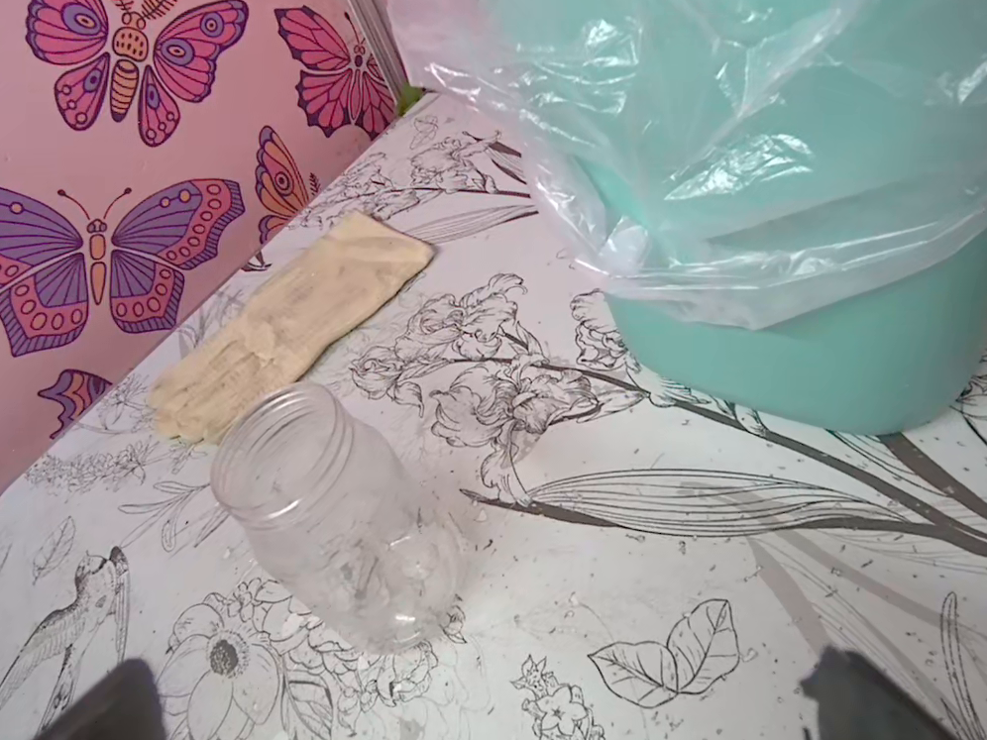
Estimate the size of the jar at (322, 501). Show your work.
True span: about 13.3 cm
Opposite edges: (246, 414), (432, 629)
Apparent span = sqrt((432 - 246)^2 + (629 - 414)^2) = 284 px
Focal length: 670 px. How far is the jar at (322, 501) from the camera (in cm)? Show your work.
Depth = focal length * true span / apparent span = 670 * 13.3 / 284 = 31.4 cm
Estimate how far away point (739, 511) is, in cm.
32.2
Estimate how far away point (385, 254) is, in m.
0.584
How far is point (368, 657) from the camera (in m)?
0.346
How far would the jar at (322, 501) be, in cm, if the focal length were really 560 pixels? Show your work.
Depth = focal length * true span / apparent span = 560 * 13.3 / 284 = 26.2 cm
